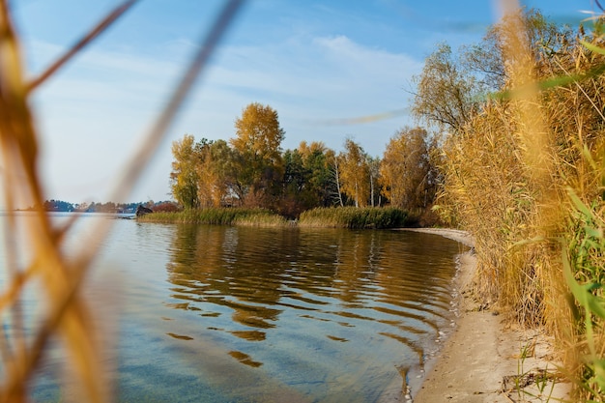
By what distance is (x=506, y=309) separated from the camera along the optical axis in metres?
6.42

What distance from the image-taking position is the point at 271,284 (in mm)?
9445

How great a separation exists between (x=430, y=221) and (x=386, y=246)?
808 inches

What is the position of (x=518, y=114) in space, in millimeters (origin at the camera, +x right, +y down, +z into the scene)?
(2152, -867, 5098)

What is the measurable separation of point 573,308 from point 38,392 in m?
3.83

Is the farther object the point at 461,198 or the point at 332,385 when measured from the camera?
the point at 461,198

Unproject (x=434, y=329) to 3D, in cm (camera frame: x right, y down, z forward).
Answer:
(168, 163, 652)

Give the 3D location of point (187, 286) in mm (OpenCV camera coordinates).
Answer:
(-2021, 1488, 8953)

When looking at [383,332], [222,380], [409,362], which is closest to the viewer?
[222,380]

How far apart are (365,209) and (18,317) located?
36475mm

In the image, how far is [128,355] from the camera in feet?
15.6

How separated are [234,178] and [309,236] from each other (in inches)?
898

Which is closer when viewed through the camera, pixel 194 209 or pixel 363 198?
pixel 194 209

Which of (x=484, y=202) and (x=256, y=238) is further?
(x=256, y=238)

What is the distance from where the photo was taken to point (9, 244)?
0.29 meters

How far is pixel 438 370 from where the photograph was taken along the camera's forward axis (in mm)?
4867

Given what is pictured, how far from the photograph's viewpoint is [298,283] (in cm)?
969

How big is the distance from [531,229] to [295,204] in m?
41.7

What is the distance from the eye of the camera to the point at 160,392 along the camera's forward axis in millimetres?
4051

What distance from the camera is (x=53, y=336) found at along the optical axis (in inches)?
9.5

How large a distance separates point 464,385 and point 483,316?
2617mm

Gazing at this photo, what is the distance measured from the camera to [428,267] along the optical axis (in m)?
12.9

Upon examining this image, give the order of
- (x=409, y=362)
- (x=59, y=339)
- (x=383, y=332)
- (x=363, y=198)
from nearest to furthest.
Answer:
(x=59, y=339)
(x=409, y=362)
(x=383, y=332)
(x=363, y=198)
